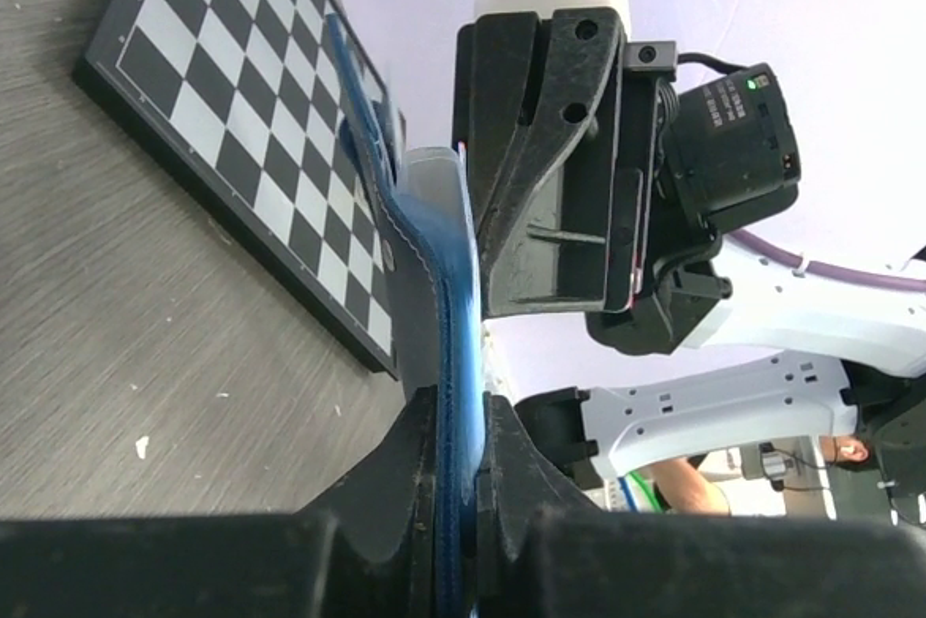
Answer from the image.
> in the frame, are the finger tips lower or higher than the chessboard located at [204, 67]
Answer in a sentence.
The finger tips are lower in the frame.
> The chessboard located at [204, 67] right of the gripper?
No
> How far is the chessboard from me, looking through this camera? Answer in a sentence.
The photo places the chessboard at a depth of 38.9 centimetres.
